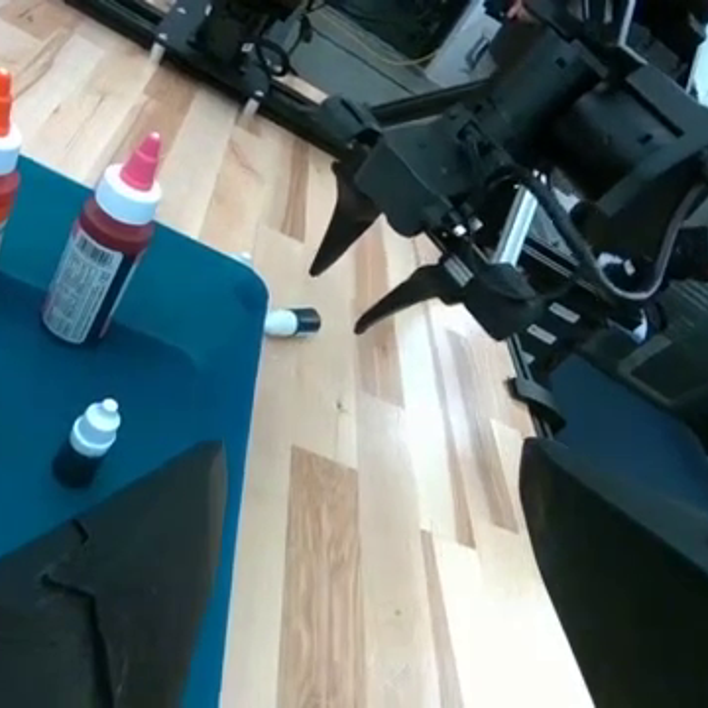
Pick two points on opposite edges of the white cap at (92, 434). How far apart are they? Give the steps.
Real size ≈ 2.6 cm
Edge pixels: (78, 451), (117, 405)
Apparent size = sqrt((117 - 78)^2 + (451 - 405)^2) = 60 px
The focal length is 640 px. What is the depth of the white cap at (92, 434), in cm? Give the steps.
Depth = focal length * real size / apparent size = 640 * 2.6 / 60 = 27.7 cm
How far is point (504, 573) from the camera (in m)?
0.402
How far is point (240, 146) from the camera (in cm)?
61.2
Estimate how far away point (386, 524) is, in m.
0.376
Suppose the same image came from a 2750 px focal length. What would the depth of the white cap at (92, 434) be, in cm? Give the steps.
Depth = focal length * real size / apparent size = 2750 * 2.6 / 60 = 119.2 cm
